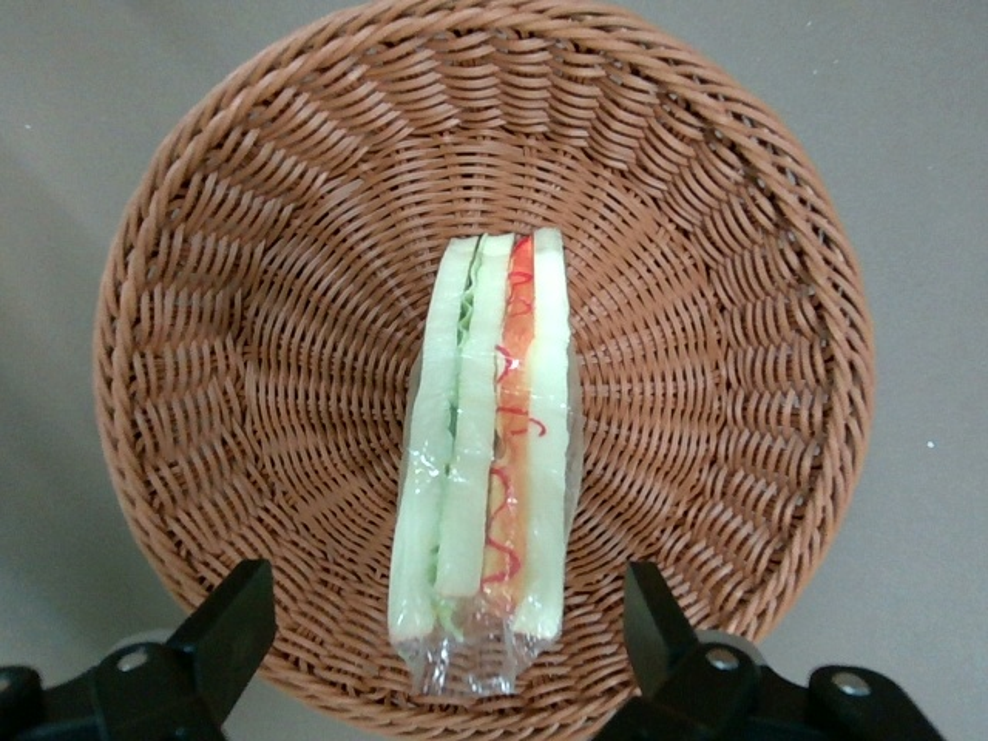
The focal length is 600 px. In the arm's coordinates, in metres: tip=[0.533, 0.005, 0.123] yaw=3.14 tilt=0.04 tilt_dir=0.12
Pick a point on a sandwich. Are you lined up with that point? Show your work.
Sandwich: pixel (487, 448)
Going straight down, the gripper lands at: (453, 570)
Offset right in the picture: about 0.008 m
Offset up in the picture: about 0.028 m
Picture right, in the arm's axes = (cos(yaw), sin(yaw)) = (cos(3.14), sin(3.14)) = (-1.000, 0.002)
Picture up, in the arm's axes = (-sin(yaw), cos(yaw)) = (-0.002, -1.000)
Move = offset right * picture right + offset up * picture up = 0.008 * (-1.000, 0.002) + 0.028 * (-0.002, -1.000) = (-0.008, -0.028) m
Target = tip + move = (0.533, 0.005) + (-0.008, -0.028) = (0.525, -0.023) m
Length of the move = sqrt((-0.008)^2 + (-0.028)^2) = 0.029 m
Lined up (within 0.02 m)? 0.029 >= 0.02, so no
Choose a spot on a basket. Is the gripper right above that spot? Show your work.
Basket: pixel (232, 338)
Going straight down, the gripper lands at: (453, 570)
Offset right in the picture: about -0.109 m
Offset up in the picture: about 0.053 m
Picture right, in the arm's axes = (cos(yaw), sin(yaw)) = (cos(3.14), sin(3.14)) = (-1.000, 0.002)
Picture up, in the arm's axes = (-sin(yaw), cos(yaw)) = (-0.002, -1.000)
Move = offset right * picture right + offset up * picture up = -0.109 * (-1.000, 0.002) + 0.053 * (-0.002, -1.000) = (0.109, -0.053) m
Target = tip + move = (0.533, 0.005) + (0.109, -0.053) = (0.642, -0.048) m
Length of the move = sqrt(0.109^2 + (-0.053)^2) = 0.121 m
Lined up (within 0.02 m)? 0.121 >= 0.02, so no
